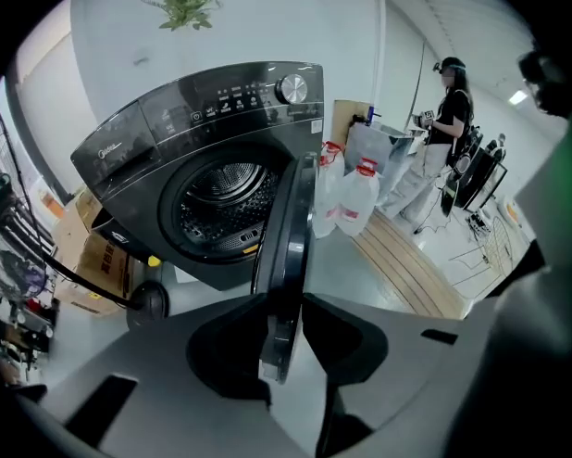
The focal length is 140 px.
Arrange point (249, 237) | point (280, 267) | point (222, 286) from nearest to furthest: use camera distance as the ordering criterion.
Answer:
point (280, 267)
point (249, 237)
point (222, 286)

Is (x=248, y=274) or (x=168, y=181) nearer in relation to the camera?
(x=168, y=181)

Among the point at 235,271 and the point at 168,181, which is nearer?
the point at 168,181

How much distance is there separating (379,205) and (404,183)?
0.39 metres

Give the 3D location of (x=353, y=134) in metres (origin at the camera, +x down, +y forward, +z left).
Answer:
(-0.950, 1.175, -0.679)

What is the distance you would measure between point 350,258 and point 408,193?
0.98 meters

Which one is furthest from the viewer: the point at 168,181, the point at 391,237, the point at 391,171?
the point at 391,171

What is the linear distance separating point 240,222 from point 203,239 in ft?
0.50

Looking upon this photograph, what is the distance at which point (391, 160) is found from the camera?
3.363 feet

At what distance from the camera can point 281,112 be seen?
0.25 metres

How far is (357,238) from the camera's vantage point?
38.75 inches

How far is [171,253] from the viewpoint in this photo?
14.34 inches

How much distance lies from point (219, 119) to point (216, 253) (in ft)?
1.46

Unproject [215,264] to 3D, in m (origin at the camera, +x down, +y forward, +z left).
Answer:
(0.140, 0.504, 0.278)

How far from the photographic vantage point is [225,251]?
51.9 cm

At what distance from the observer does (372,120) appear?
1093mm

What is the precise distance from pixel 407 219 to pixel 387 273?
932mm

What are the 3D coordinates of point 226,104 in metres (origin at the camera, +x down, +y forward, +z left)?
(-0.224, 0.189, 0.106)

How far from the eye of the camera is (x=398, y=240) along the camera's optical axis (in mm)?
997

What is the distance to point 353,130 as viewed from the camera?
3.760 feet

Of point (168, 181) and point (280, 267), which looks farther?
point (168, 181)

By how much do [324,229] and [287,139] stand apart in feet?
2.02

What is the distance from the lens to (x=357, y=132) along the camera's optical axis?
111.4 centimetres
